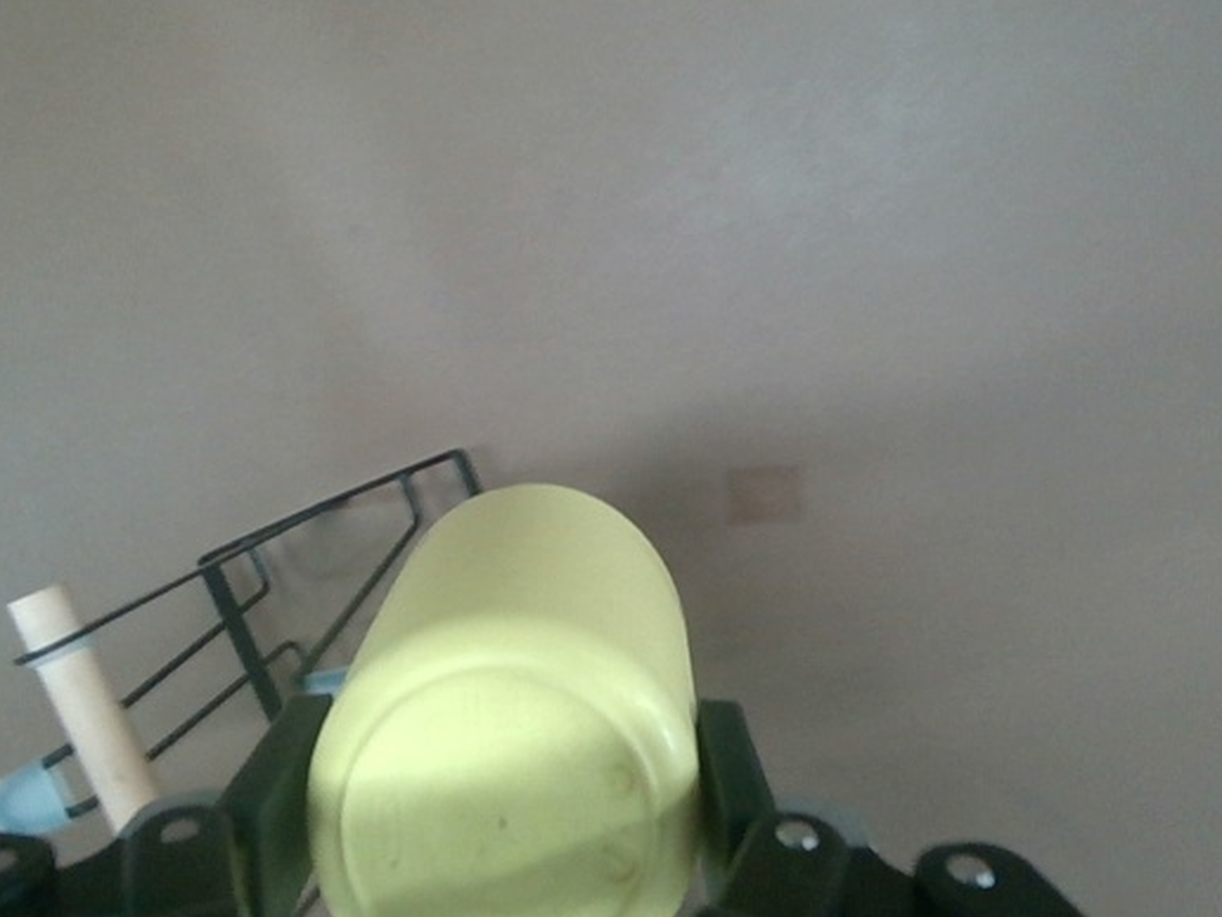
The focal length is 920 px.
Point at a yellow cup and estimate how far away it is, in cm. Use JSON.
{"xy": [505, 783], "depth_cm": 12.8}
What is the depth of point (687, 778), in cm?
13.1
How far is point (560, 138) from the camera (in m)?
0.366
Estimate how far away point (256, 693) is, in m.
0.397
